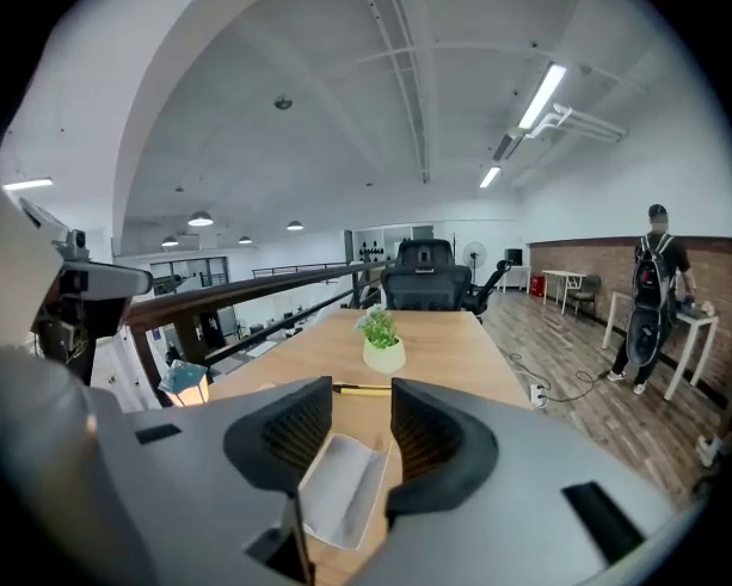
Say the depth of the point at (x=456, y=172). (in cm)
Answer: 395 centimetres or so.
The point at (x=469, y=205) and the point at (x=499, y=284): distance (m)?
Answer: ~2.35 metres
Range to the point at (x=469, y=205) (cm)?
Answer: 429 centimetres or so.
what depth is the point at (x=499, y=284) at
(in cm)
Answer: I'd estimate 441 centimetres.
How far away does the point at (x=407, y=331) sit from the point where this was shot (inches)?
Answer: The camera is 29 inches from the point at (x=407, y=331).
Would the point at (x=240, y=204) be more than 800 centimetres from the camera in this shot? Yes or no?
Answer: No
